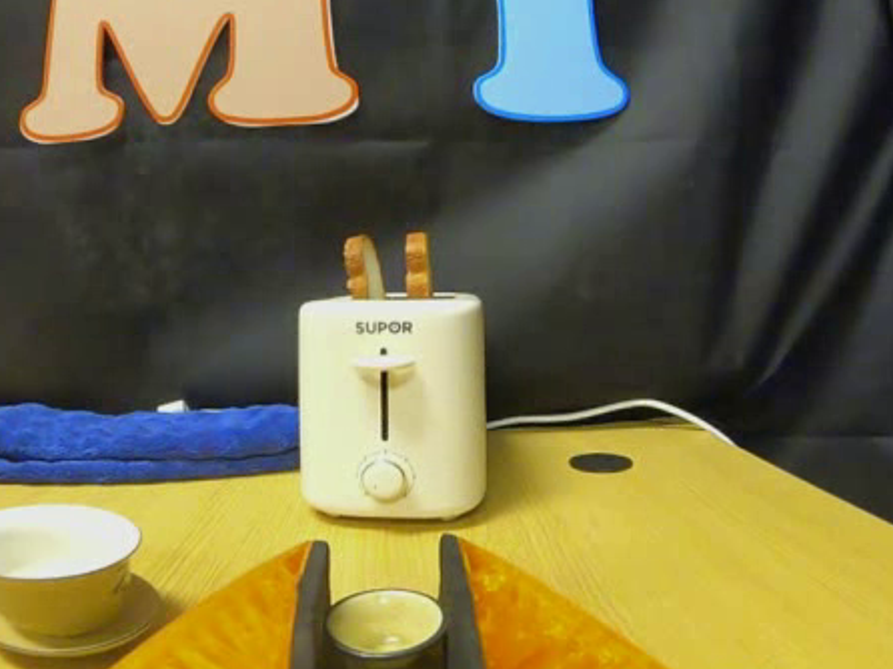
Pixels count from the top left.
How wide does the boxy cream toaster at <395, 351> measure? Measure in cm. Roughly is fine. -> Probably around 13 cm.
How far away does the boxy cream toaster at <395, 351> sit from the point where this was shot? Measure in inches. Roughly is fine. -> Maybe 16 in.
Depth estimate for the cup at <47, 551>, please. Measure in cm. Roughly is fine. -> The cup at <47, 551> sits about 24 cm away.
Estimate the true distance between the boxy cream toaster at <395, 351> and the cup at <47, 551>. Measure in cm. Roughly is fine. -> They're about 25 cm apart.
